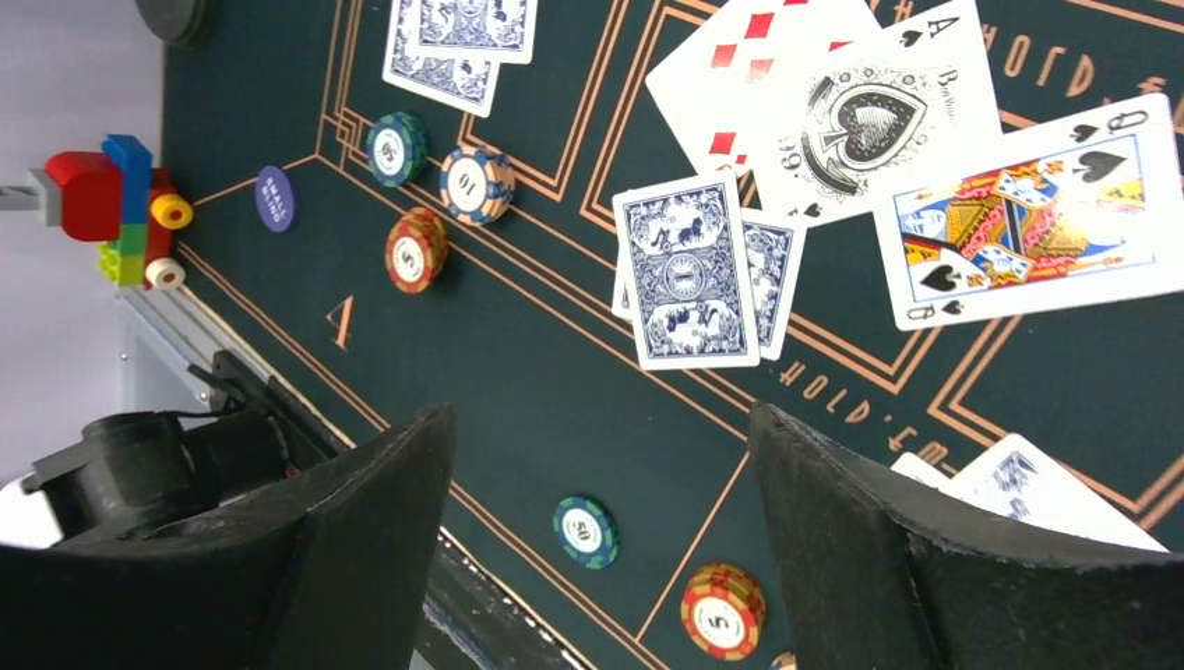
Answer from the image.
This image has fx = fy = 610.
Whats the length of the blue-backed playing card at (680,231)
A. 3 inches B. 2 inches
A. 3 inches
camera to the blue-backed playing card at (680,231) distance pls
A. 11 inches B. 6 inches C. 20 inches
A. 11 inches
